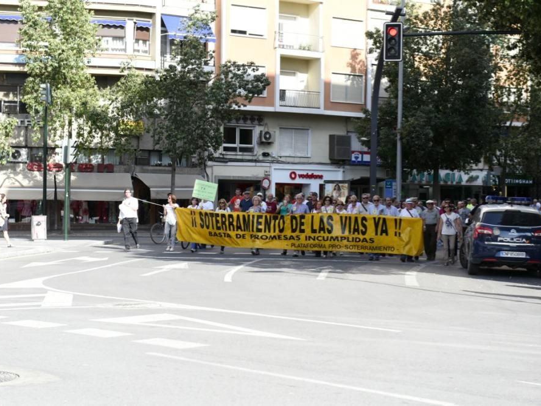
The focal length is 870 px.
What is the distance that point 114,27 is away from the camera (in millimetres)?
42310

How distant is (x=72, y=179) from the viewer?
4183 cm

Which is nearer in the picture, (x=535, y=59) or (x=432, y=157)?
(x=535, y=59)

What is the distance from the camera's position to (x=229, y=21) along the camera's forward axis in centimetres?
4452

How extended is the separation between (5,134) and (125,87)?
5760 mm

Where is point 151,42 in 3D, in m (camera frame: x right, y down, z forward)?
(-5.85, -7.92, 42.82)

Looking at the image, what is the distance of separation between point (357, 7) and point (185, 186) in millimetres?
13956

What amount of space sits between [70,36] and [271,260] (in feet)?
67.8

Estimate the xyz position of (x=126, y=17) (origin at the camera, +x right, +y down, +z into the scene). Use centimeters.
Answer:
(-701, -905, 4234)

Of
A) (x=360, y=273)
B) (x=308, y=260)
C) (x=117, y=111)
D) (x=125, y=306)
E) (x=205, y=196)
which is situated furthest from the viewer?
(x=117, y=111)

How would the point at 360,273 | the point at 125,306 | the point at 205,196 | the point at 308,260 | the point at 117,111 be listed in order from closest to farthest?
the point at 125,306 < the point at 360,273 < the point at 308,260 < the point at 205,196 < the point at 117,111

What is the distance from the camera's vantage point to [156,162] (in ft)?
145

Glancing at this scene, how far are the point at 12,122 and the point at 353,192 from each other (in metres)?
19.2

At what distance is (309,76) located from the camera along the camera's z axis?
155ft

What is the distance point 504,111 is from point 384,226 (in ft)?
85.7

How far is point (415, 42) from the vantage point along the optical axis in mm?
43408

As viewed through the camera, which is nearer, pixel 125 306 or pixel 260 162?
pixel 125 306

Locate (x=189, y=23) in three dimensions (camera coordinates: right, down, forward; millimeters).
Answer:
(-3793, -8414, 40702)

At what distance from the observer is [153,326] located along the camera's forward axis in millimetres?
10166

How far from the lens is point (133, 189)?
141ft

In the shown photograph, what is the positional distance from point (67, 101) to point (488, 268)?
74.9 feet

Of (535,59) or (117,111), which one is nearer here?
(535,59)

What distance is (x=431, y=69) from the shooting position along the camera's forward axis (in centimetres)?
4329
